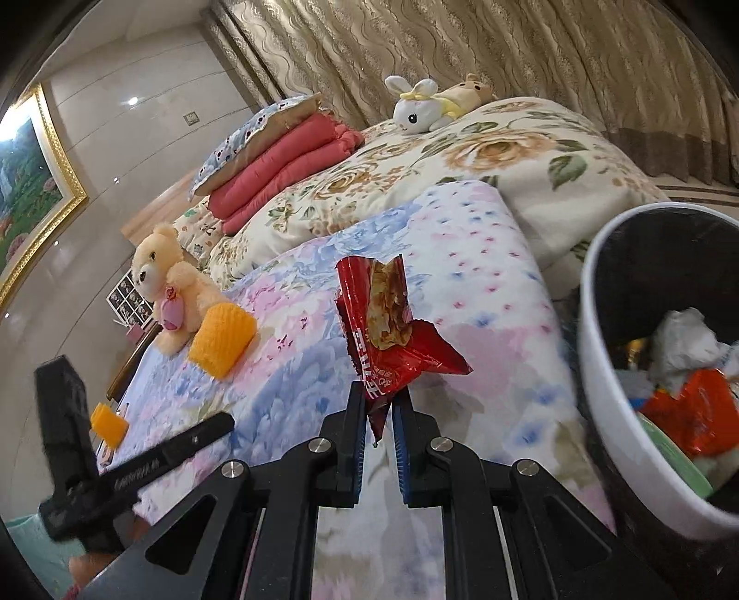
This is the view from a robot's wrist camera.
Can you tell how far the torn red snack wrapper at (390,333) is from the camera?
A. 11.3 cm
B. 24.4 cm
A
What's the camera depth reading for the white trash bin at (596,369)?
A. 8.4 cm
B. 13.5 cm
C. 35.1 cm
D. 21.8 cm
A
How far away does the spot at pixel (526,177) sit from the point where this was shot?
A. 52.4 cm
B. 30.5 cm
B
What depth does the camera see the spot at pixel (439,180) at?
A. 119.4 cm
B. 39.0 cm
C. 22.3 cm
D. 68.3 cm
B
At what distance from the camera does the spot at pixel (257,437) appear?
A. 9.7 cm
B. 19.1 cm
B
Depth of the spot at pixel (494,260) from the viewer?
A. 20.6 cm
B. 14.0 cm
A
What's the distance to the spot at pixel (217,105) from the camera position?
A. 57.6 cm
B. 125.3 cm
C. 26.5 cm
B
